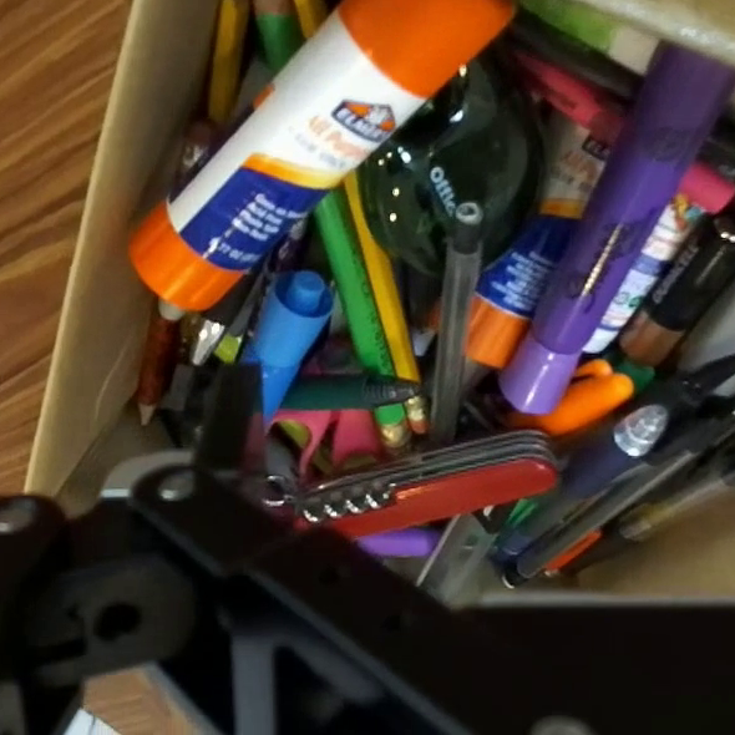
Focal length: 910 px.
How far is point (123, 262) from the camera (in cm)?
23.5
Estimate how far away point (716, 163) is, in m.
0.220
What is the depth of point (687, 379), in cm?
24.4
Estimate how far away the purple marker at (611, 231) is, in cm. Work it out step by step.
Actual size ≈ 1.6 cm
Opposite edges: (581, 217), (642, 247)
Size in pixels = sqrt((642 - 581)^2 + (247 - 217)^2) = 68 px
Depth = focal length * actual size / size in pixels = 910 * 1.6 / 68 = 21.4 cm
